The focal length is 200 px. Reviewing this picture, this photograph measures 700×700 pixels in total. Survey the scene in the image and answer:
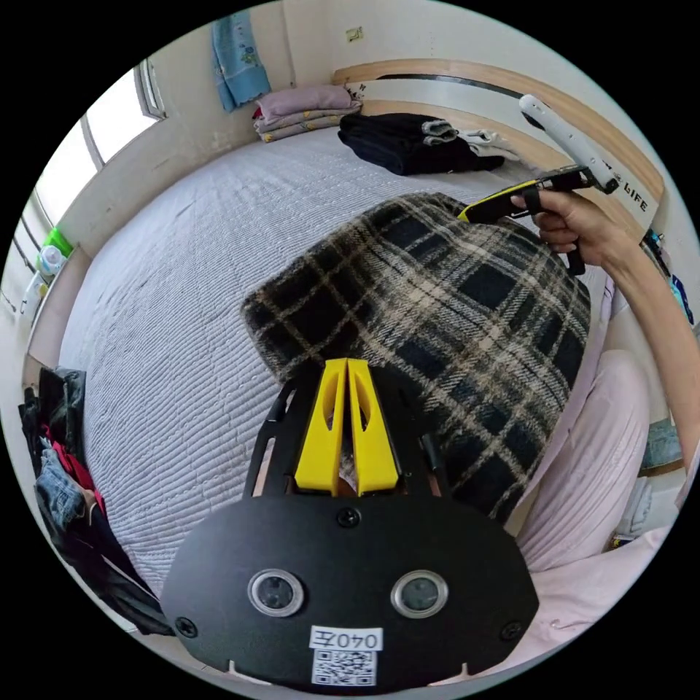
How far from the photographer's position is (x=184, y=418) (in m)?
0.205

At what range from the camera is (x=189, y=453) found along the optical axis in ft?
0.612

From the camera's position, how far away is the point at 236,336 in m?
0.247

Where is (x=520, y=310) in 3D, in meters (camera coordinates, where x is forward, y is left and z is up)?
(0.141, -0.144, 0.039)

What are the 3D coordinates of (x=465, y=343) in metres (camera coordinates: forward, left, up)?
(0.143, -0.085, 0.009)

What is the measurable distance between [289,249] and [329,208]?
150 millimetres

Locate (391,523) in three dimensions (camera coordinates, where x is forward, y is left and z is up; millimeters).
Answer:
(44, -10, -45)

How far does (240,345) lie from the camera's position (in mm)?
240

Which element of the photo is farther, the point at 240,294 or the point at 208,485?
the point at 240,294

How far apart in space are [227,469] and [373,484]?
207mm

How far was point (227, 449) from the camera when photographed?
189mm

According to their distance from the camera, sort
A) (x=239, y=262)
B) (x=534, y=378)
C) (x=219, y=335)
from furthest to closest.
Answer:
(x=239, y=262) → (x=219, y=335) → (x=534, y=378)

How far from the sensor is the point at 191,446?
0.190 meters

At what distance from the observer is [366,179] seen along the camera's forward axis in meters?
0.423

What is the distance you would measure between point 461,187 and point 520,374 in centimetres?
57.6

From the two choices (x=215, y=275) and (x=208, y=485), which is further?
(x=215, y=275)

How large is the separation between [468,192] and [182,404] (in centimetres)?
74.2

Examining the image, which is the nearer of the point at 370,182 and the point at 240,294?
the point at 240,294

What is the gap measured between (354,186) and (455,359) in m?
0.507

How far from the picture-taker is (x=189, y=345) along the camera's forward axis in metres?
0.249

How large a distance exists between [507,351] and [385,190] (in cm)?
46.3

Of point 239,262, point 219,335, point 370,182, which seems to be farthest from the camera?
point 370,182

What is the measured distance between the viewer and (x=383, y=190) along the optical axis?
388 mm
